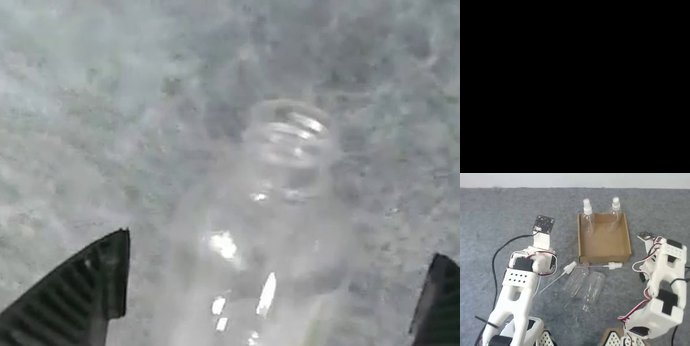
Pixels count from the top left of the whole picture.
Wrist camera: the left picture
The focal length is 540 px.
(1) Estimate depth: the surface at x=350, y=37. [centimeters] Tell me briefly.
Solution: The surface at x=350, y=37 lies at roughly 12.3 centimeters from the camera.
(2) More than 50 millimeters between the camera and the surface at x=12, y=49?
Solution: Yes
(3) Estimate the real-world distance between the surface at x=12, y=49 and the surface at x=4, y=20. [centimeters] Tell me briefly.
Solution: Measured in 3D, the distance from the surface at x=12, y=49 to the surface at x=4, y=20 is 0.7 centimeters.
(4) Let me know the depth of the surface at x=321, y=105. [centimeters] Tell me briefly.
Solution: In camera coordinates, the surface at x=321, y=105 has a depth of 13.1 centimeters.
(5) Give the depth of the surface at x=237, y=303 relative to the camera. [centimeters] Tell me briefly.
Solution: The surface at x=237, y=303 has a depth from the camera of 16.3 centimeters.
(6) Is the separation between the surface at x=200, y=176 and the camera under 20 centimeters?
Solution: Yes
